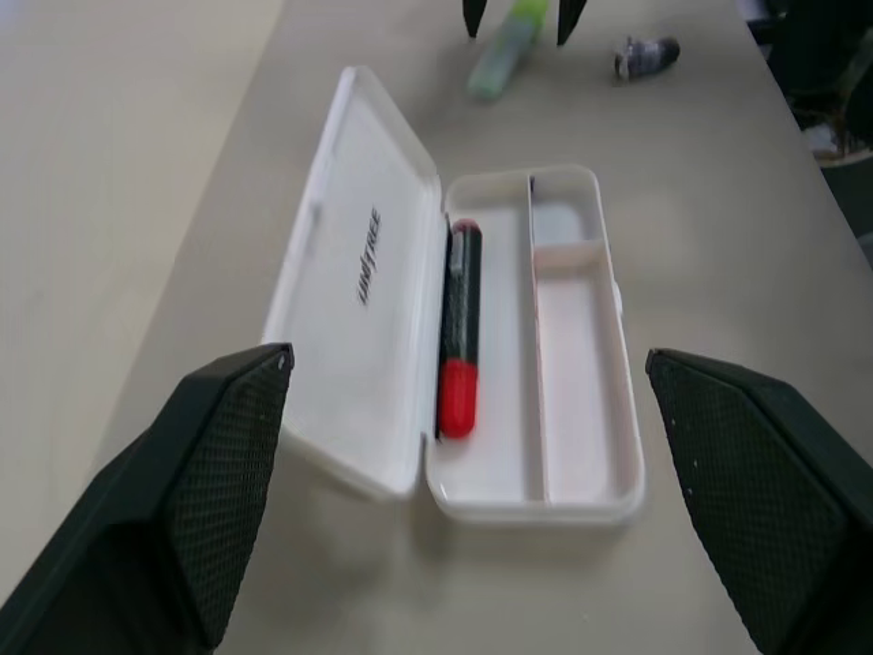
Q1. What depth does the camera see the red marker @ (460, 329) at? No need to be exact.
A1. 24 cm, roughly.

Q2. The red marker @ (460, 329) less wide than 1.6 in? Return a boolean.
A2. True

